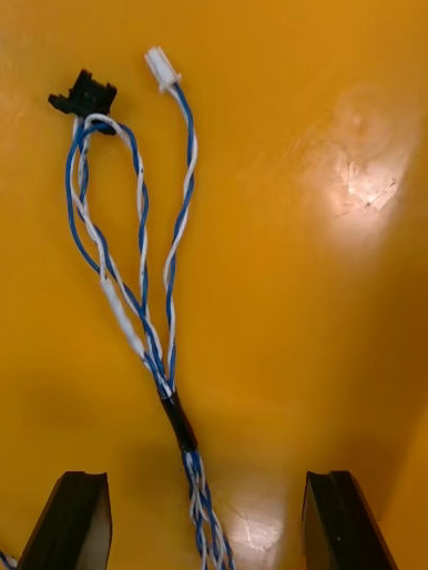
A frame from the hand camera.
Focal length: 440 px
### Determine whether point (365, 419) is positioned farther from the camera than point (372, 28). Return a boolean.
True

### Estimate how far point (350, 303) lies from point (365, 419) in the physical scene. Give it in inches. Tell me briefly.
It comes to 1.4in.

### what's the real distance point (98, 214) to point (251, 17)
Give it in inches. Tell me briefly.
It's about 2.4in.

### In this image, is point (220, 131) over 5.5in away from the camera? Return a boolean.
False

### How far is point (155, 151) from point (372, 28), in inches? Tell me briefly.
Straight line: 2.4in.

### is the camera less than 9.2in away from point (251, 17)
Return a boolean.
True

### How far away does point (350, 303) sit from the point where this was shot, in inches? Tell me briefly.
Approximately 4.8in.

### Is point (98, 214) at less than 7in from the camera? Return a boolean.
True

